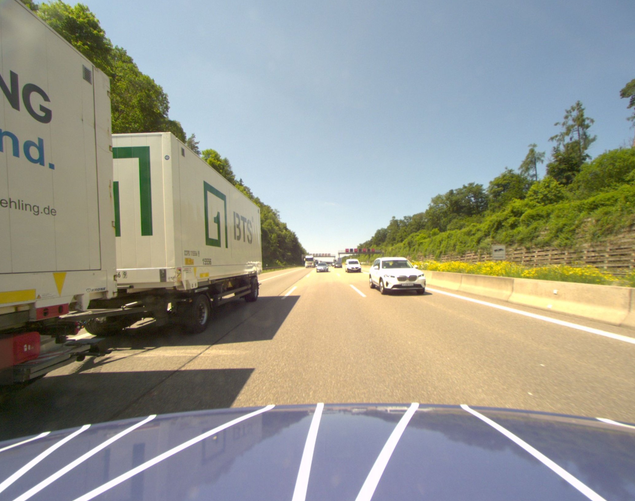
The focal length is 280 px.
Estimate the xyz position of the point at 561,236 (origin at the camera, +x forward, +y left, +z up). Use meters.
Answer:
(34.06, -29.88, 1.69)

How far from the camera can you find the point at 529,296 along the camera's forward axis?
27.4 feet

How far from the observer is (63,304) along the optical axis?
9.72 ft

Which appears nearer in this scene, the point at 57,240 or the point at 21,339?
the point at 21,339

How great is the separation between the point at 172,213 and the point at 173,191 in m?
0.43

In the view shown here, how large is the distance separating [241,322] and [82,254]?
511 centimetres

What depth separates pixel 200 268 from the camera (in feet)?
20.7

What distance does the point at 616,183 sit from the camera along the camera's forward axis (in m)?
33.9

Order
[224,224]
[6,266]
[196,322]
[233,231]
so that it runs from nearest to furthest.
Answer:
1. [6,266]
2. [196,322]
3. [224,224]
4. [233,231]

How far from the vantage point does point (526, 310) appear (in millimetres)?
8189

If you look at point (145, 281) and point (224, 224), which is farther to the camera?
point (224, 224)

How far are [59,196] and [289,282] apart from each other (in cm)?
1995

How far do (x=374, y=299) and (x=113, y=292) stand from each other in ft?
31.9

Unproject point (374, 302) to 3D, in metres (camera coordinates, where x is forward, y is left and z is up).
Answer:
(10.79, -2.24, -2.05)

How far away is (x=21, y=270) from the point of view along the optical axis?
2.57 m

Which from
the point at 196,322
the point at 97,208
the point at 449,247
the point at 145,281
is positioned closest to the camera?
the point at 97,208

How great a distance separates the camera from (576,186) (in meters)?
39.6

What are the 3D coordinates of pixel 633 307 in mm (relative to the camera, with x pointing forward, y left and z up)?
(5533, -6388, -1156)

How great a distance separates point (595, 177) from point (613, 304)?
43.3m

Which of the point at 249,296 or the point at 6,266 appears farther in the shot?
the point at 249,296

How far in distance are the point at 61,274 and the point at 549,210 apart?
49594mm

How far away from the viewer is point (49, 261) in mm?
2851

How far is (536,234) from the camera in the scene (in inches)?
1545
